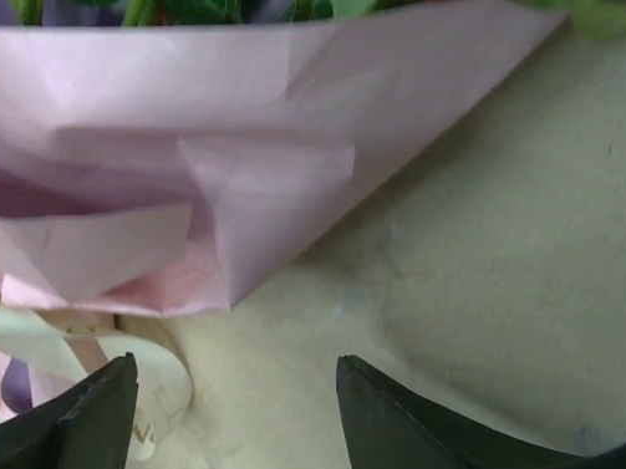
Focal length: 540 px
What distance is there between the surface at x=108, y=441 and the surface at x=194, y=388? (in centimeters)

12.5cm

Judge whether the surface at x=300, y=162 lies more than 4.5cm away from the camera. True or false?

true

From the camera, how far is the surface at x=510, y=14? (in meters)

0.094m

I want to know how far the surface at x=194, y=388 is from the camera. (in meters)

0.228m

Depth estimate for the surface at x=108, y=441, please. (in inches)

4.2in

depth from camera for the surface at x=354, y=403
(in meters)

0.126m

